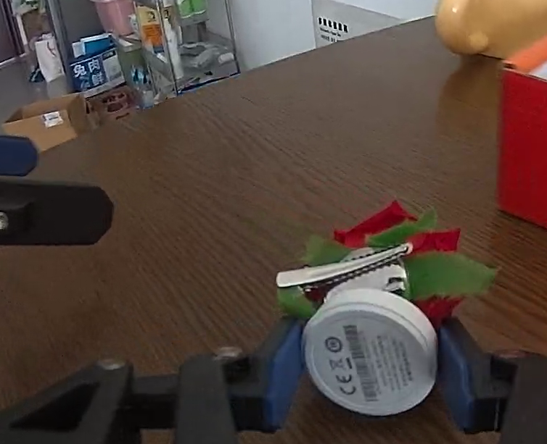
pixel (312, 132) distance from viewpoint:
12.9 inches
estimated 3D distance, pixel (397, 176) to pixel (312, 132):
3.0 inches
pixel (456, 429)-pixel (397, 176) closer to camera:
Pixel (456, 429)
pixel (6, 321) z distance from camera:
9.2 inches
